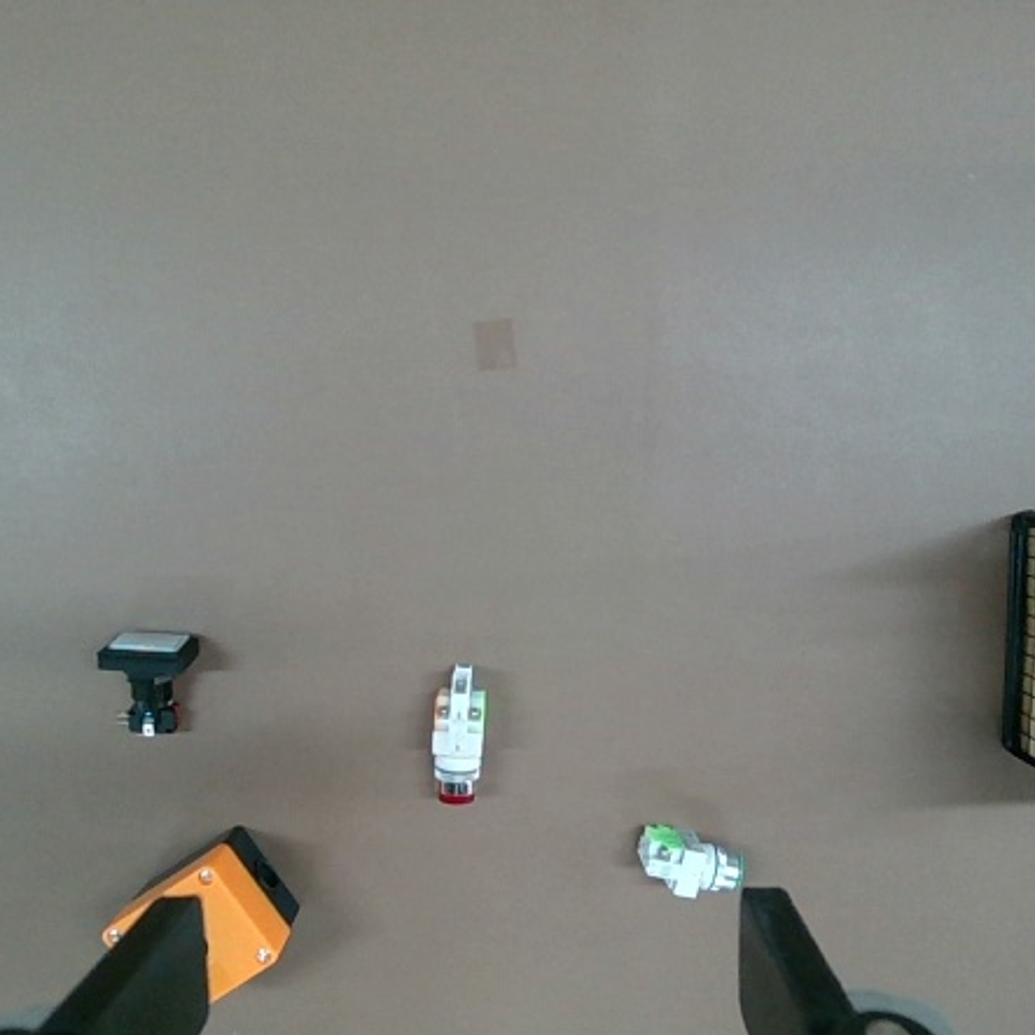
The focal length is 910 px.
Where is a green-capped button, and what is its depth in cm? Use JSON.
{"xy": [688, 860], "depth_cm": 55.6}
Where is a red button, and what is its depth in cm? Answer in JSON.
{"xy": [459, 734], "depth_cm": 54.4}
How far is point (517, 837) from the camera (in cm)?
58.9
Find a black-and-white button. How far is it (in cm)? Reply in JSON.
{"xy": [150, 681], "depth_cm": 54.6}
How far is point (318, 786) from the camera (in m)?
0.582
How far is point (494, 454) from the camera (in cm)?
56.1
